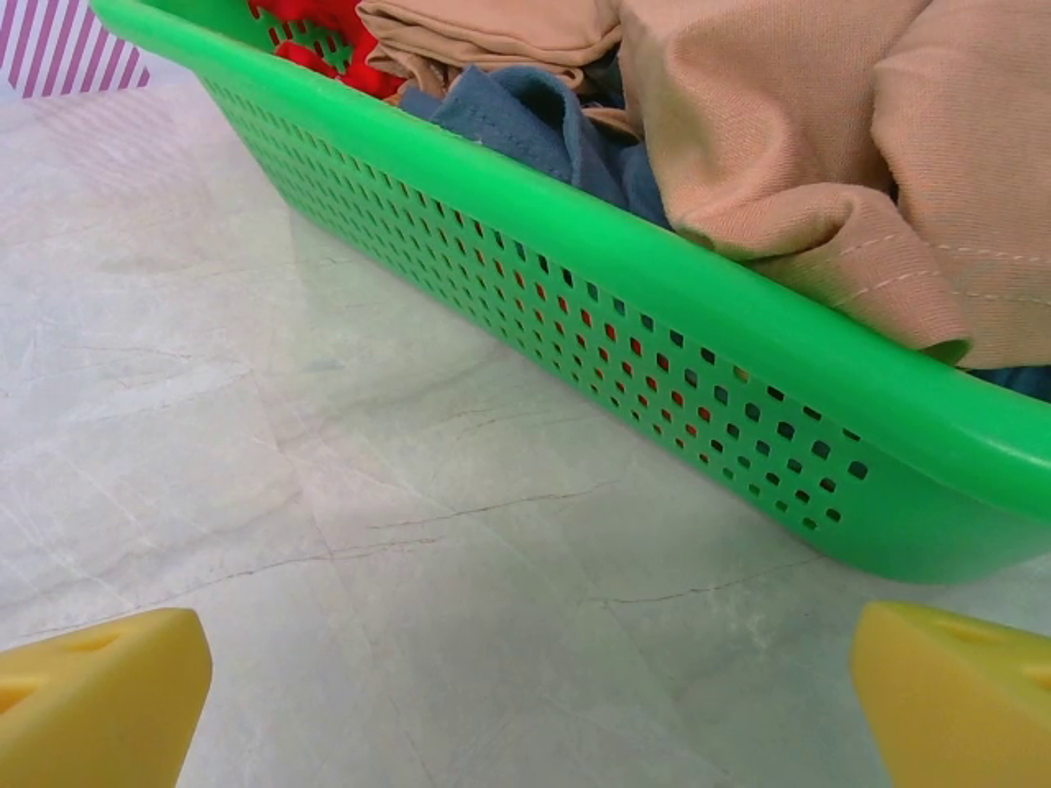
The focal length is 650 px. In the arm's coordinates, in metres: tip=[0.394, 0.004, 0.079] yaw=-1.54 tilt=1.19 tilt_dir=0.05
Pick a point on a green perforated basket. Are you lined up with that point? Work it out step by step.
Green perforated basket: pixel (493, 247)
Spot straight below the gripper: (548, 756)
Error right in the image ≈ -0.007 m
Error up in the image ≈ 0.099 m
Image right, in the arm's axes = (cos(yaw), sin(yaw)) = (cos(-1.54), sin(-1.54)) = (0.031, -1.000)
Image up, in the arm's axes = (-sin(yaw), cos(yaw)) = (1.000, 0.031)
Move = error right × image right + error up × image up = -0.007 × (0.031, -1.000) + 0.099 × (1.000, 0.031) = (0.099, 0.010) m
Target = tip + move = (0.394, 0.004) + (0.099, 0.010) = (0.493, 0.014) m
Distance to move = √(0.099² + 0.010²) = 0.100 m
Lined up (within 0.02 m)? 0.100 ≥ 0.02, so no
